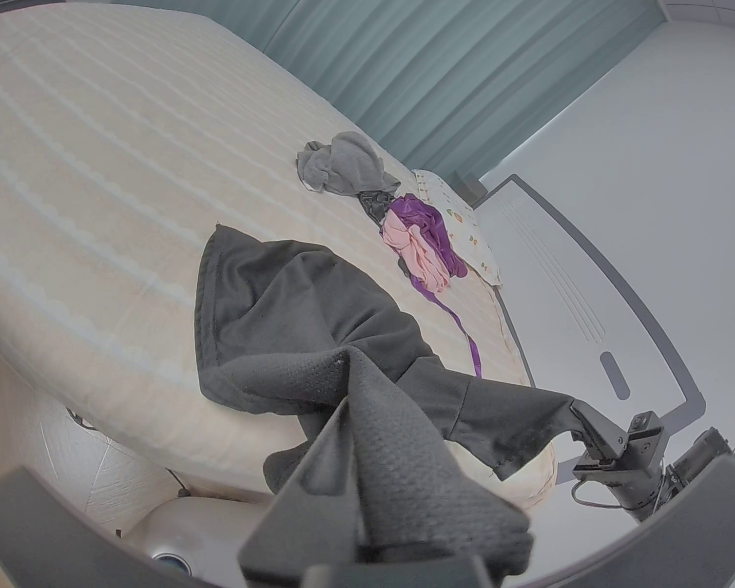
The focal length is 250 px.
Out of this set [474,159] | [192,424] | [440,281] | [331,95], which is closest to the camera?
[192,424]

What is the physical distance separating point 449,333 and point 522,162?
143.2 cm

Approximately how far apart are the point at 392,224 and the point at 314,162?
0.236 meters

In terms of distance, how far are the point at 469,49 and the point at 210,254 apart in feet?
5.848

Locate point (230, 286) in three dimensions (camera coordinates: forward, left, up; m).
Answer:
(0.263, 0.152, 0.007)

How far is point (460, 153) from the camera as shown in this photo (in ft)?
5.012

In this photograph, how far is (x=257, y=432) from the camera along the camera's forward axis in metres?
0.214

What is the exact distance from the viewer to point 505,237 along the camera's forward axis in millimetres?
1127

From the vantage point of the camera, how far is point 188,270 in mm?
243

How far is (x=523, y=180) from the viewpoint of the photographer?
120.2 cm

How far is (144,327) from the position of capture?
0.185 meters

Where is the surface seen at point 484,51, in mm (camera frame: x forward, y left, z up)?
(1016, -703, 1445)

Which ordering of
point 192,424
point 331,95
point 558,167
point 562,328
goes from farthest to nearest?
point 331,95, point 558,167, point 562,328, point 192,424

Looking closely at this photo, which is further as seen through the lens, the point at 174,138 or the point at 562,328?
the point at 562,328

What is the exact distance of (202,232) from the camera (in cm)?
27.4

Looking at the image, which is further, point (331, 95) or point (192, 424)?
point (331, 95)

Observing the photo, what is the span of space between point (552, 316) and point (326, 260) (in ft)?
2.735

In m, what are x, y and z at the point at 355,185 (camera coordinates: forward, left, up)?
(0.583, 0.030, 0.265)

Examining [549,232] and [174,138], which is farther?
[549,232]

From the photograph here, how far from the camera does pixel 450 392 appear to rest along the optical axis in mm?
245

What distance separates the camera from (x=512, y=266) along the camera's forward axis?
3.336 feet

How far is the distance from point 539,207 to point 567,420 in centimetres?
120.0

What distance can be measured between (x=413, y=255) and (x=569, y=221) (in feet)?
2.720
